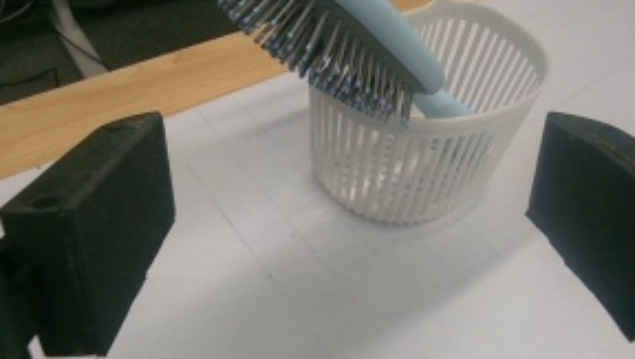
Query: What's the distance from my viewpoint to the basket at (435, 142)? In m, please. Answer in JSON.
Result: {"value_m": 0.236}
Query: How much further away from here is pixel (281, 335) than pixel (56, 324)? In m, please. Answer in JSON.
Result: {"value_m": 0.175}
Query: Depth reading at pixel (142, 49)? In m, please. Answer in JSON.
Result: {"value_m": 1.488}
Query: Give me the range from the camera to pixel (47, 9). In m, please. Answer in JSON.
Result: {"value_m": 1.578}
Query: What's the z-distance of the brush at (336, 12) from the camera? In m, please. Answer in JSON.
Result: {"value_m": 0.169}
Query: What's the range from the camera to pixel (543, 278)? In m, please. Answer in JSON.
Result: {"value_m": 0.283}
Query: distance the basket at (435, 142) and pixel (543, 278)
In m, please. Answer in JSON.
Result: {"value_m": 0.120}
